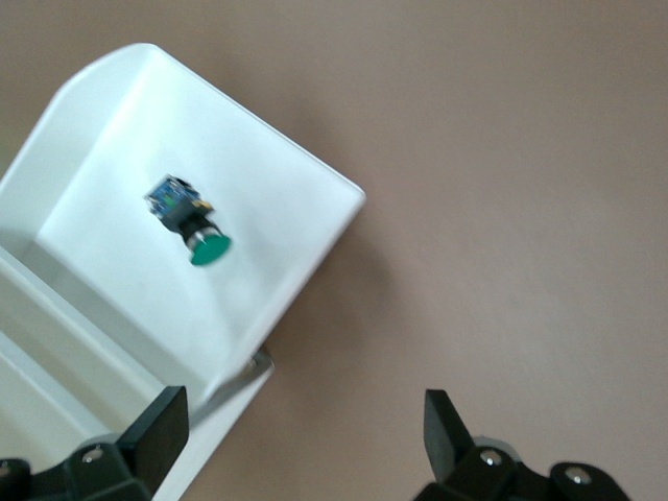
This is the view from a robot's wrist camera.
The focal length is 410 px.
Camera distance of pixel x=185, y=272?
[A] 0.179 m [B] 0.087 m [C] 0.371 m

[C]

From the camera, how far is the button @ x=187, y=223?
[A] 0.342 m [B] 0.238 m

[A]

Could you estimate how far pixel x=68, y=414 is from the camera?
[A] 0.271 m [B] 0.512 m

[A]

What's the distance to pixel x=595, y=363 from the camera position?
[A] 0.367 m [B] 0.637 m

[A]

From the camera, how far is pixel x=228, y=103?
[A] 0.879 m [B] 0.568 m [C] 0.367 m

[C]

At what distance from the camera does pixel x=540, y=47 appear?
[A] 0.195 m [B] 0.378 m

[B]

